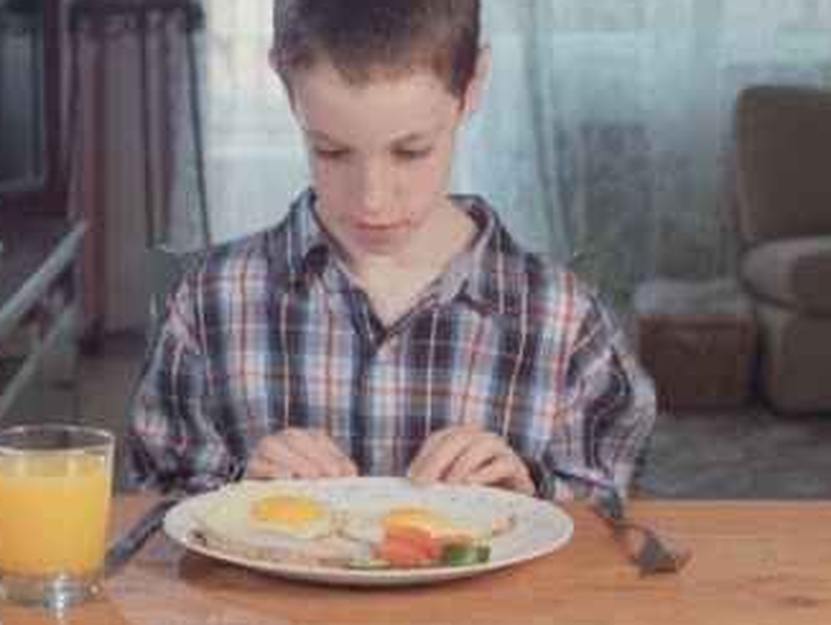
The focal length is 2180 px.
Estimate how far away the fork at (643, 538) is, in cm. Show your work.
Edges: (593, 507), (678, 571)
Physical size across the line of sight ≈ 6.3 cm
Size in the image = √((678 − 593)² + (571 − 507)²) = 106 px
Distance from the camera = focal length × physical size ÷ size in the image = 2180 × 6.3 ÷ 106 = 129.6 cm
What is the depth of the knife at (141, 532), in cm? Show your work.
Edges: (174, 498), (105, 572)
Physical size across the line of sight ≈ 6.1 cm
Size in the image = √((174 − 105)² + (572 − 498)²) = 101 px
Distance from the camera = focal length × physical size ÷ size in the image = 2180 × 6.1 ÷ 101 = 131.7 cm
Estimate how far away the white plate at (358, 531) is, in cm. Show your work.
Edges: (162, 529), (575, 529)
Physical size across the line of sight ≈ 25.2 cm
Size in the image = 575 − 162 = 413 px
Distance from the camera = focal length × physical size ÷ size in the image = 2180 × 25.2 ÷ 413 = 133.0 cm
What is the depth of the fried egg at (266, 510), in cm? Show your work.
Edges: (195, 508), (337, 520)
Physical size across the line of sight ≈ 8.6 cm
Size in the image = √((337 − 195)² + (520 − 508)²) = 143 px
Distance from the camera = focal length × physical size ÷ size in the image = 2180 × 8.6 ÷ 143 = 131.1 cm
